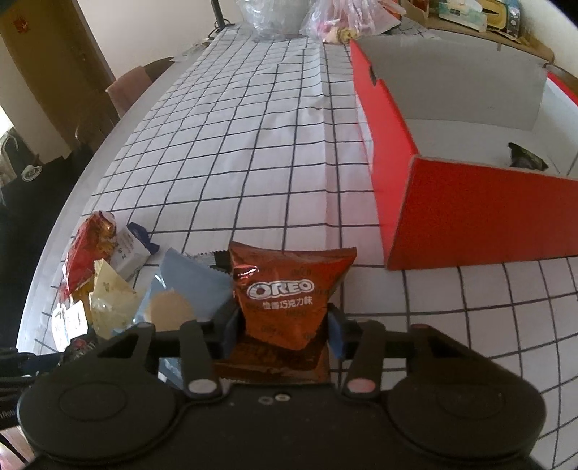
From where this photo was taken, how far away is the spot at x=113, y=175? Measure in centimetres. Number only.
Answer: 34
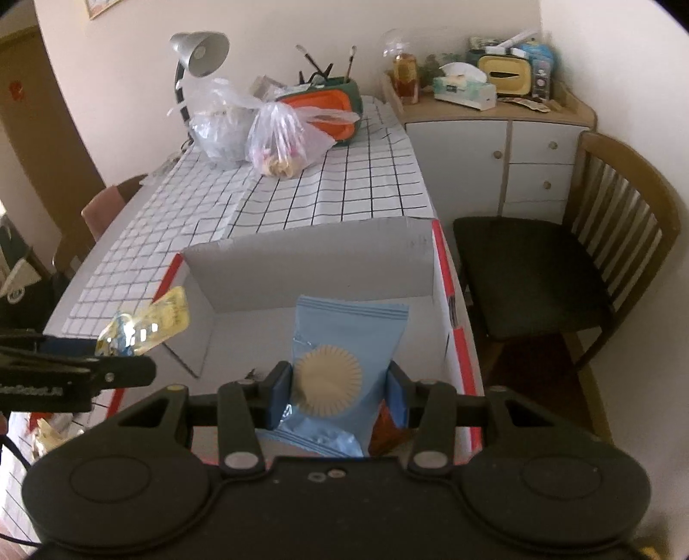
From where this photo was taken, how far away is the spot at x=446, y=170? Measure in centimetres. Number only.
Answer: 79
